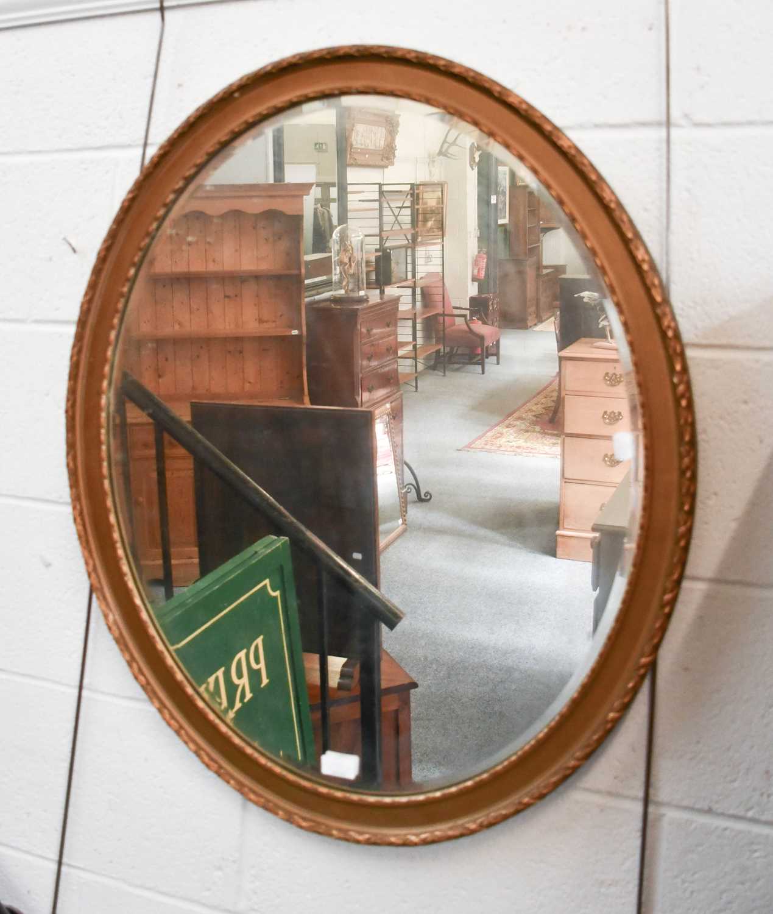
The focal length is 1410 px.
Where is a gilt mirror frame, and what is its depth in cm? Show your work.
Position in the image: (653, 402)
Edge pixels: (357, 46), (434, 841)
Apparent size = sqrt((434 - 357)**2 + (841 - 46)**2) = 799 px
Physical size ~ 83.0 cm
Distance = focal length * physical size / apparent size = 1410 * 83.0 / 799 = 146.5 cm
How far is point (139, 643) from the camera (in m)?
1.619
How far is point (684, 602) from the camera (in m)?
1.399
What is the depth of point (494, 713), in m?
1.444
